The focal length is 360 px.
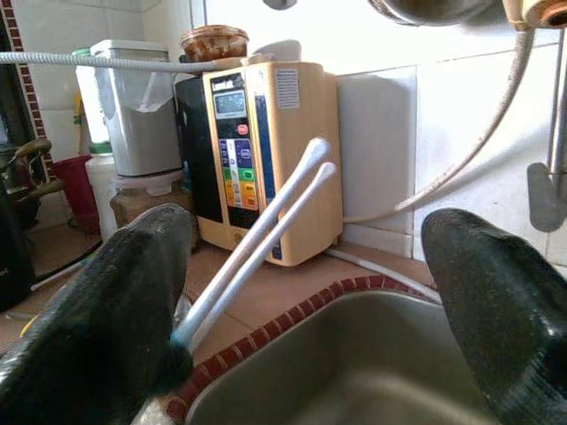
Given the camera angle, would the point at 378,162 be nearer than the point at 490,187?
No

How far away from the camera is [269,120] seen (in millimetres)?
448

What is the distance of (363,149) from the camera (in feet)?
1.819

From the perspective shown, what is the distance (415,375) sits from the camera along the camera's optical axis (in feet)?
1.512

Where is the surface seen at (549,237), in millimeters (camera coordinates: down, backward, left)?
(35, -405, -309)

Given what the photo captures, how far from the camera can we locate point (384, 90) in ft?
1.687

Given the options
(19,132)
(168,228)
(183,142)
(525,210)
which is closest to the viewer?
(168,228)

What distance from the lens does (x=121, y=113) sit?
56.4 centimetres

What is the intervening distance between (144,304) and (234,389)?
34.2cm

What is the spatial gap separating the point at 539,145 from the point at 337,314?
1.023ft

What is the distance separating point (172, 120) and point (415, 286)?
1.515ft

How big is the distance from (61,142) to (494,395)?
0.988 meters

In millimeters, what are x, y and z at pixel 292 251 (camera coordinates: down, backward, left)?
(60, -494, -15)

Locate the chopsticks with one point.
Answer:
(257, 244)

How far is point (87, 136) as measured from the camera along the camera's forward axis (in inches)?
34.50

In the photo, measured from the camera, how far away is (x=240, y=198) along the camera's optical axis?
52.2cm

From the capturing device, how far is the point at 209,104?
0.523 metres

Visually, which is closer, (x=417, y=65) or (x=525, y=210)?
(x=525, y=210)
